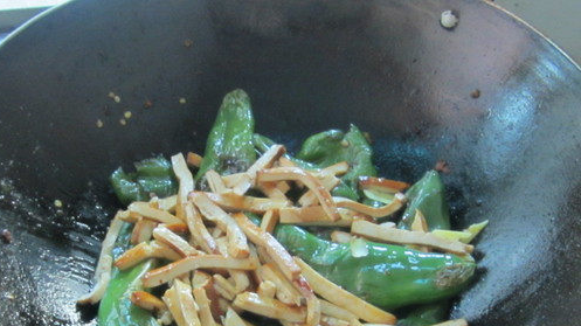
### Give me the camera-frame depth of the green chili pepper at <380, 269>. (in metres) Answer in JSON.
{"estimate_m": 0.507}

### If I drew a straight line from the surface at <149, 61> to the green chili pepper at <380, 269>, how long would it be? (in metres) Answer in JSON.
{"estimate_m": 0.168}

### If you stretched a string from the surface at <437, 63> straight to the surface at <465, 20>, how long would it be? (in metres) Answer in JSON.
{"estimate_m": 0.027}

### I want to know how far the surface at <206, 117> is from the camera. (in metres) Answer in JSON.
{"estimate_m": 0.586}

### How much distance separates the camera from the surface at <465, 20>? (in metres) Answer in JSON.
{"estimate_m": 0.535}

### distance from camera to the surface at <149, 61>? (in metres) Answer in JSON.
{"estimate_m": 0.568}

